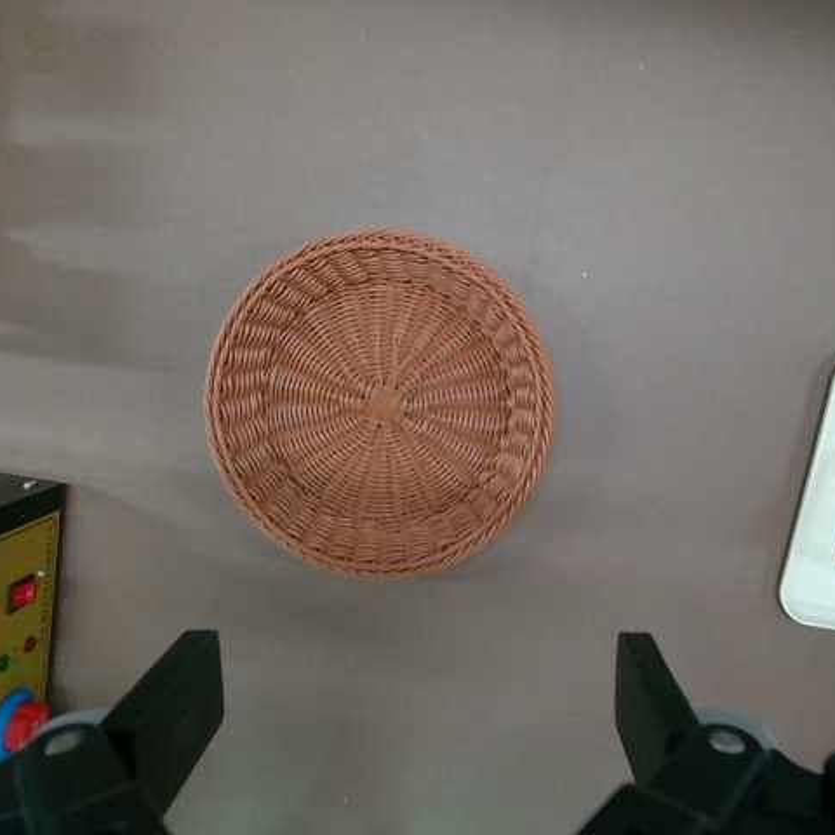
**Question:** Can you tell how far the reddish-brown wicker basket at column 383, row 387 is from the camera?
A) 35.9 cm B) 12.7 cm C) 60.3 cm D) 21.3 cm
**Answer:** C)

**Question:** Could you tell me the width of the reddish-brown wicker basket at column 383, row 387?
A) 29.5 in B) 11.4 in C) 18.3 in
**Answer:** B)

